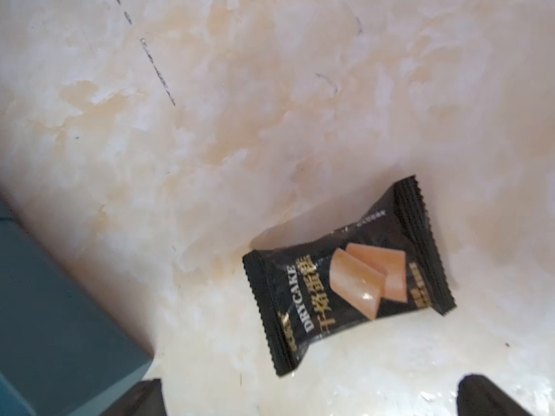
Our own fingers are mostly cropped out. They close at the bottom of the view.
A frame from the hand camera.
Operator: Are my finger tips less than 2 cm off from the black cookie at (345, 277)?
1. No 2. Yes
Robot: 1. No
